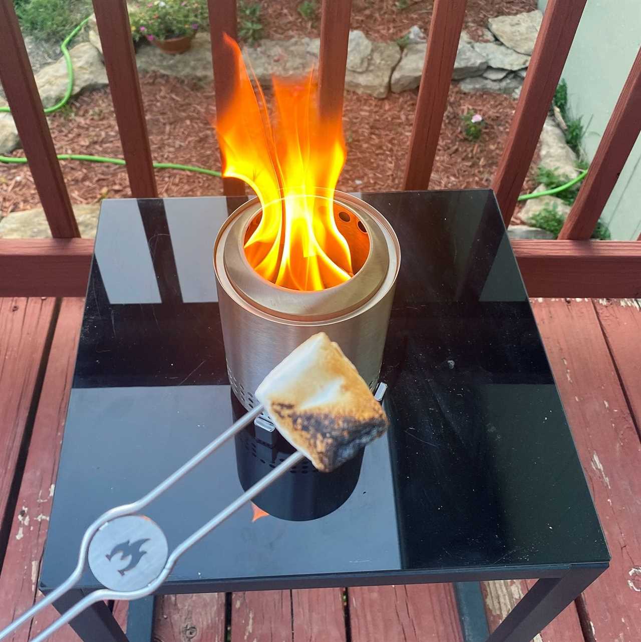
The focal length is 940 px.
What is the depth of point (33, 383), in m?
1.06
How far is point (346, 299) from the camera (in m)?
0.63
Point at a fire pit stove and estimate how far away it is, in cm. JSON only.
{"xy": [298, 310], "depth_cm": 62.7}
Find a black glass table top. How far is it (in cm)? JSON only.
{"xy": [406, 482], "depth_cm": 72.0}
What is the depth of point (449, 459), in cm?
73.2
